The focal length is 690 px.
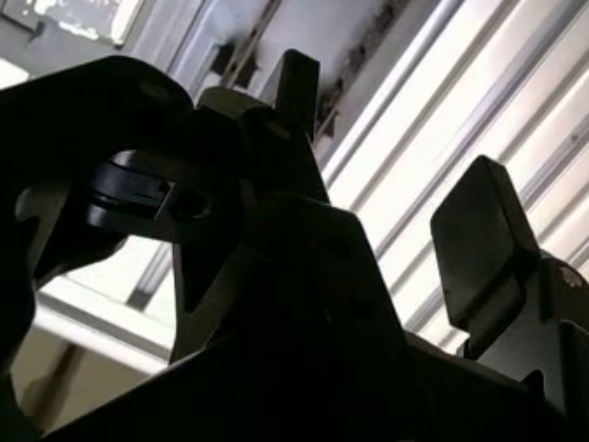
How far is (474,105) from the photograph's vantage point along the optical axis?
26.9cm

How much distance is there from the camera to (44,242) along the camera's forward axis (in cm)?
9.1

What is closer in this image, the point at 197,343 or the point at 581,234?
the point at 197,343

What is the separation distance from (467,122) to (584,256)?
89 millimetres

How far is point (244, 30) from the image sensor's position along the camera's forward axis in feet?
0.83

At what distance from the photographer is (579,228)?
0.30 m

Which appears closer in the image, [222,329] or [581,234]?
[222,329]

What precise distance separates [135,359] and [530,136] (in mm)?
221

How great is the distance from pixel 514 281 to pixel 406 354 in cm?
5.0

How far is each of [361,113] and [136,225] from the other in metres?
0.18

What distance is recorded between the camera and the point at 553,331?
3.86 inches

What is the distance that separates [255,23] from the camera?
251 millimetres

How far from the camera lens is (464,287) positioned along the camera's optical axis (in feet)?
0.44

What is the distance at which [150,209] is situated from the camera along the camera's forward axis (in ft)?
0.35

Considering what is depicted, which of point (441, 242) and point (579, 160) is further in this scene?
point (579, 160)

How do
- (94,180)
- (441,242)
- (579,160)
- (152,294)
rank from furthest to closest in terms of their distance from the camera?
1. (152,294)
2. (579,160)
3. (441,242)
4. (94,180)

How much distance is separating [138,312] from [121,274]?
0.02 meters

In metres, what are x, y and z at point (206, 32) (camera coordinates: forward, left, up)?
(0.254, 0.032, 0.070)

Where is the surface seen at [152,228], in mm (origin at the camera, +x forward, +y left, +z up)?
(105, 21, -1)

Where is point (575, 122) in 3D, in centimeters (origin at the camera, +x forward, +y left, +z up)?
(26.9, -11.4, 4.0)

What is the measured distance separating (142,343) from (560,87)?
23.3cm

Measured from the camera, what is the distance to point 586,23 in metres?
0.25

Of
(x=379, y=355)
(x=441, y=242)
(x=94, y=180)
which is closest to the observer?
(x=379, y=355)
